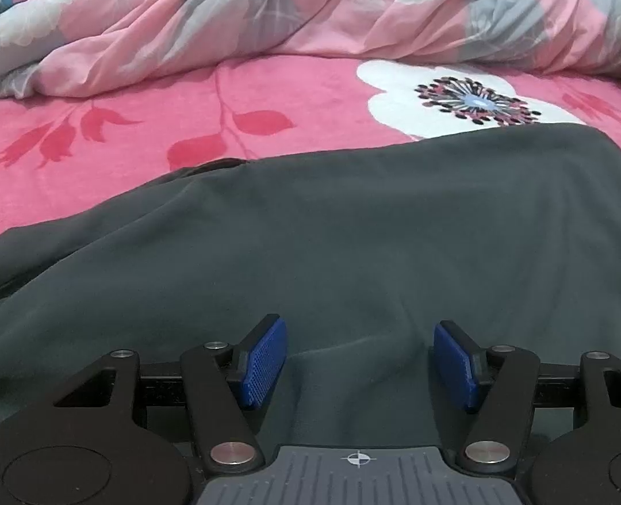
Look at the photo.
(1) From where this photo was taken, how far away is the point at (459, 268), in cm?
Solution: roughly 18.9 cm
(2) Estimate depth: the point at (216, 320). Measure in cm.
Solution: roughly 14.9 cm
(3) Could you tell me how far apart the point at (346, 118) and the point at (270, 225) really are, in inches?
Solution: roughly 7.3 in
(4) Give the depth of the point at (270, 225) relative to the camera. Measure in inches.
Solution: roughly 7.6 in
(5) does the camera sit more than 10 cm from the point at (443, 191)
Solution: yep
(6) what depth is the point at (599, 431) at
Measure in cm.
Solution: roughly 5.7 cm
